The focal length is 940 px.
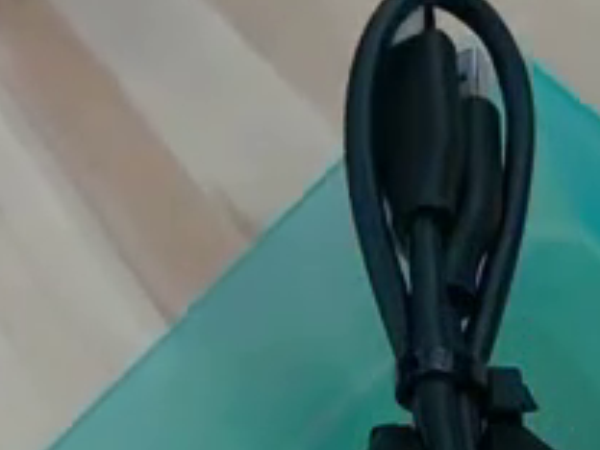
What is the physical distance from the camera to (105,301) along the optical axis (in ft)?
1.017

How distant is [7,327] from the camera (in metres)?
0.326

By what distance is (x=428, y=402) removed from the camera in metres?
0.099

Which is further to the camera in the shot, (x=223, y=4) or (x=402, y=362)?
(x=223, y=4)

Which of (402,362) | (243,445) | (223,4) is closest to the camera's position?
(402,362)

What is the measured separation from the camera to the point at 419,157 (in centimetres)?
11.8

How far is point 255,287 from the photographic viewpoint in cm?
21.2

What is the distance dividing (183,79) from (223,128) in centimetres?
3.1

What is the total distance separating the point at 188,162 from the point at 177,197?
1.3 centimetres

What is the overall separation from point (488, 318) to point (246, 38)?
23.9 centimetres

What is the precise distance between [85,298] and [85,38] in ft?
0.370

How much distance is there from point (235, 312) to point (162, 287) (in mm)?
92

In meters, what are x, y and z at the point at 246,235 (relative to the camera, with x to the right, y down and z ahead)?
(-0.016, 0.004, 0.294)

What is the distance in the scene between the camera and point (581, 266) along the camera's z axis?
237mm

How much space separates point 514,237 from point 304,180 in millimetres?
179

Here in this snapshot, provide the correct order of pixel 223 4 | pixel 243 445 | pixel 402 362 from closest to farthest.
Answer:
1. pixel 402 362
2. pixel 243 445
3. pixel 223 4

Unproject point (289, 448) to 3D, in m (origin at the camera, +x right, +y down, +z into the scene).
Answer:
(-0.003, 0.062, 0.254)

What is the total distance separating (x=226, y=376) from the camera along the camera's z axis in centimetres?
22.8

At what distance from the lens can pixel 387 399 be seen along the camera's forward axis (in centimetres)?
24.6

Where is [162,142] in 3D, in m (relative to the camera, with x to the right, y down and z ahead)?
(-0.047, -0.028, 0.329)

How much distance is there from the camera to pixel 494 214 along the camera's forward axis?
0.118 m

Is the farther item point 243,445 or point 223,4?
point 223,4
